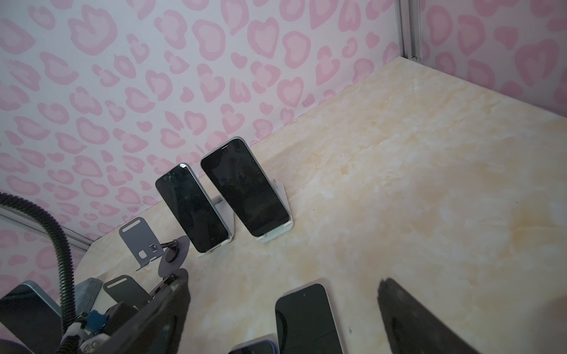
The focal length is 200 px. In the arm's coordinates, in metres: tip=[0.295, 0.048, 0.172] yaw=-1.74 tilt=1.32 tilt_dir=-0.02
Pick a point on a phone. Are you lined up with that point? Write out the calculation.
Phone: pixel (233, 170)
Spot straight below the gripper: (365, 349)
Error right in the image ~ -0.103 m
Error up in the image ~ 0.176 m
Image right, in the arm's axes = (cos(yaw), sin(yaw)) = (cos(-1.74), sin(-1.74)) = (-0.168, -0.986)
Image up, in the arm's axes = (-sin(yaw), cos(yaw)) = (0.986, -0.168)
Move = error right * image right + error up * image up = -0.103 * (-0.168, -0.986) + 0.176 * (0.986, -0.168) = (0.191, 0.072) m
Target = tip + move = (0.295, 0.048) + (0.191, 0.072) = (0.486, 0.120) m
Length of the move = sqrt(0.191**2 + 0.072**2) = 0.204 m
Lined up (within 0.02 m)? 0.204 >= 0.02, so no
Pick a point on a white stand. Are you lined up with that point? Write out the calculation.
White stand: pixel (270, 235)
Spot straight below the gripper: (365, 349)
Error right in the image ~ -0.107 m
Error up in the image ~ 0.141 m
Image right, in the arm's axes = (cos(yaw), sin(yaw)) = (cos(-1.74), sin(-1.74)) = (-0.168, -0.986)
Image up, in the arm's axes = (-sin(yaw), cos(yaw)) = (0.986, -0.168)
Move = error right * image right + error up * image up = -0.107 * (-0.168, -0.986) + 0.141 * (0.986, -0.168) = (0.157, 0.082) m
Target = tip + move = (0.295, 0.048) + (0.157, 0.082) = (0.452, 0.130) m
Length of the move = sqrt(0.157**2 + 0.082**2) = 0.177 m
Lined up (within 0.02 m)? 0.177 >= 0.02, so no
